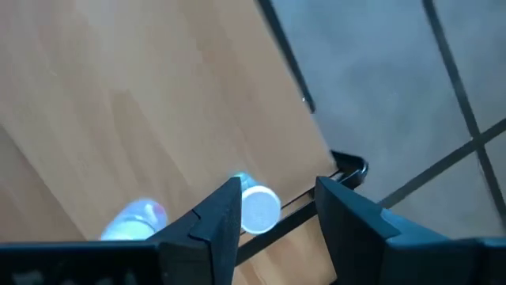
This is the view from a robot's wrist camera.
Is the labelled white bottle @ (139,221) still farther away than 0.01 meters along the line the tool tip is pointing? yes
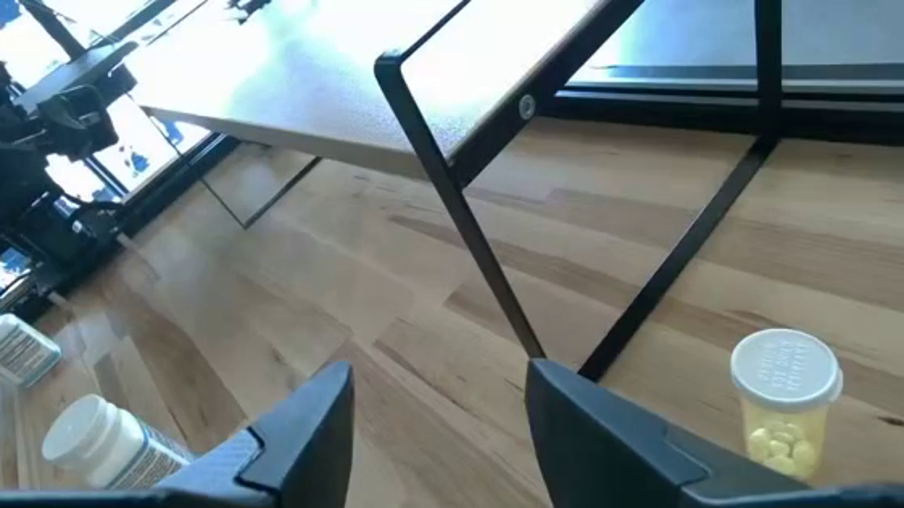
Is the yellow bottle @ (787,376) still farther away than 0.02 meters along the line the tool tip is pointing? yes
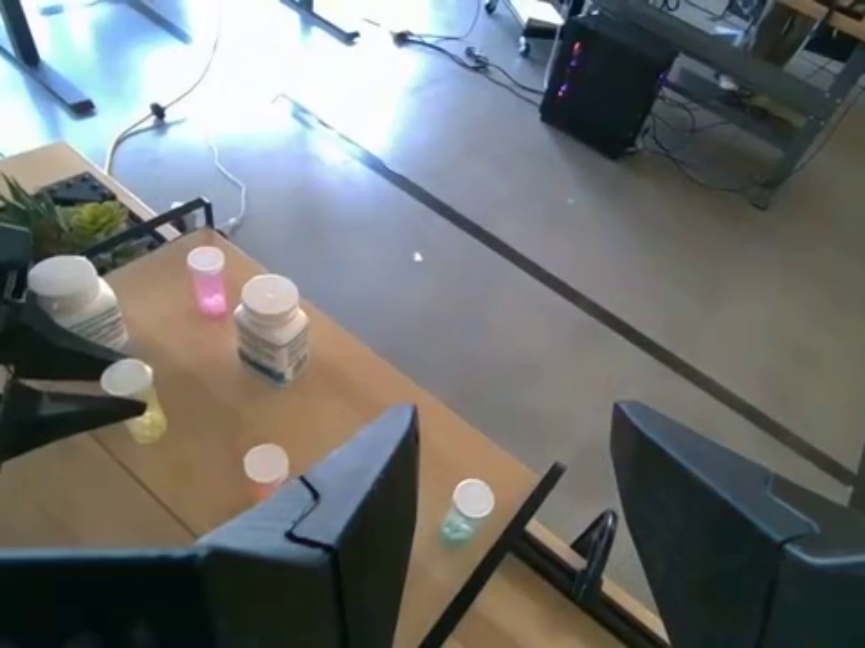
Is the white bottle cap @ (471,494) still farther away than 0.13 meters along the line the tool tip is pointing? yes
